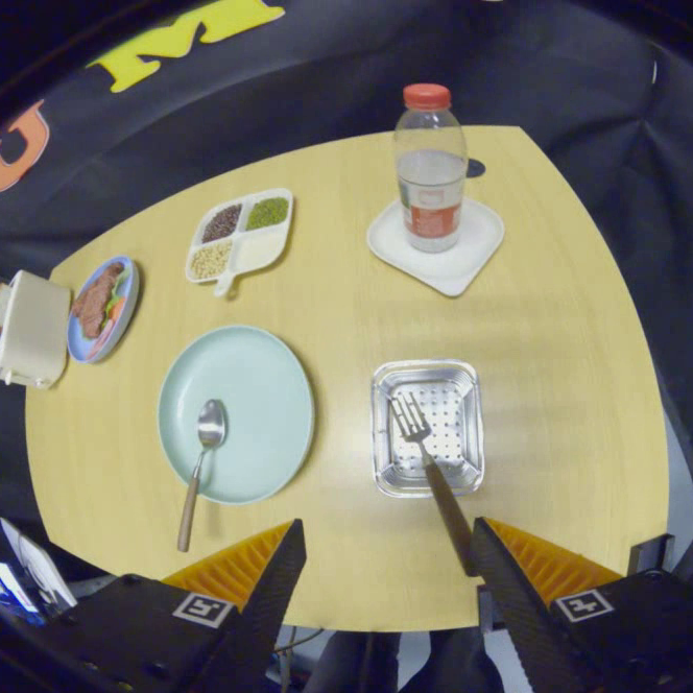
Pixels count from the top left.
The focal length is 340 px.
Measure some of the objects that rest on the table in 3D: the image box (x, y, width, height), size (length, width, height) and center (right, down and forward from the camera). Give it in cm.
light blue round plate: [158, 326, 156, 178]; [21.9, 20.8, 1.7]; [-13.6, 7.8, 35.1] cm

